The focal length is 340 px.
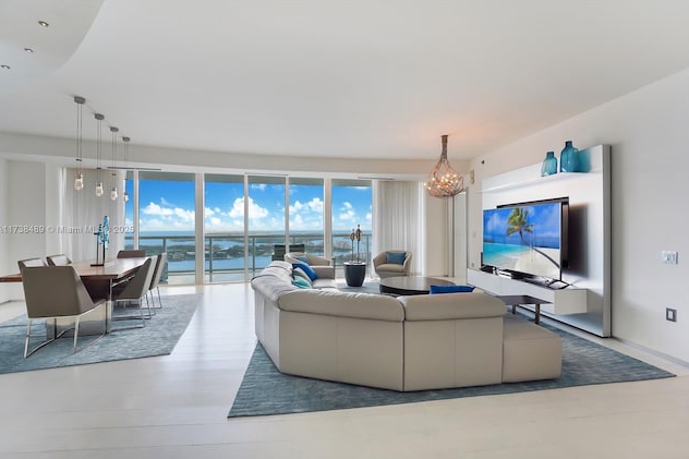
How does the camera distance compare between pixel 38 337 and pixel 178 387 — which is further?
pixel 38 337

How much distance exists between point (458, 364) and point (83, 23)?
3239 mm

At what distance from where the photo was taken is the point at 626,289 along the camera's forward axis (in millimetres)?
3595

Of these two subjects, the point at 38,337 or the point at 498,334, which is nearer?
the point at 498,334

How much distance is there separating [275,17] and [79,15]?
1.09 metres

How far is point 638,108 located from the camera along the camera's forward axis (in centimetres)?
346

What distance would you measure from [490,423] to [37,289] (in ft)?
13.2

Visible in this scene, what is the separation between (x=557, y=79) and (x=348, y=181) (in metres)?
5.54

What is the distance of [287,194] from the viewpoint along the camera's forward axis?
7.78 metres

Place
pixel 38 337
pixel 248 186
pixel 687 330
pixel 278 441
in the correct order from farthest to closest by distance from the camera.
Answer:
pixel 248 186, pixel 38 337, pixel 687 330, pixel 278 441

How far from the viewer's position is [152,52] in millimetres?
2704

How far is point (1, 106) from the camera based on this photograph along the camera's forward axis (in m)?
3.97

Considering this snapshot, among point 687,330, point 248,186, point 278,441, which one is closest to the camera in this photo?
point 278,441

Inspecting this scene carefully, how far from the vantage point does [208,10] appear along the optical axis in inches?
85.3

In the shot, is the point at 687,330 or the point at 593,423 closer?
the point at 593,423

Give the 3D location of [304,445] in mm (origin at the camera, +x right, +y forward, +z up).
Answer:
(-218, 1879, -1180)

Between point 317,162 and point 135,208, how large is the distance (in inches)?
148

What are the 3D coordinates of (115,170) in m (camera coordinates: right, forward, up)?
(-4.25, 6.36, 1.09)

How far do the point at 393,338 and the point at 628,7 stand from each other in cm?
261

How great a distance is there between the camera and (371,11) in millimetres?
2175

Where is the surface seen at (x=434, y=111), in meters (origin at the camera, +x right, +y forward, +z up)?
(1.07, 4.10, 1.40)

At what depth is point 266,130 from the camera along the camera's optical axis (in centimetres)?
491

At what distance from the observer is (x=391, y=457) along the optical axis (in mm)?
1776
